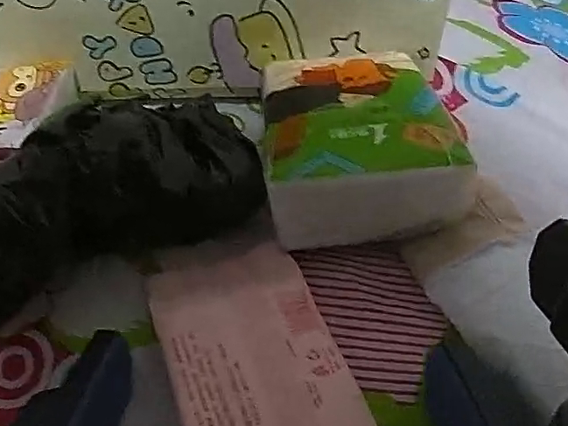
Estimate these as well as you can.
Question: After a quarter turn clockwise, is the green tissue pack located at (354, 140) above or below the small cartoon tissue pack located at (16, 108)?
(1) above
(2) below
Answer: (2) below

Question: Which half of the photo, right or left, would you crop off to get rid of the small cartoon tissue pack located at (16, 108)?
(1) left
(2) right
Answer: (1) left

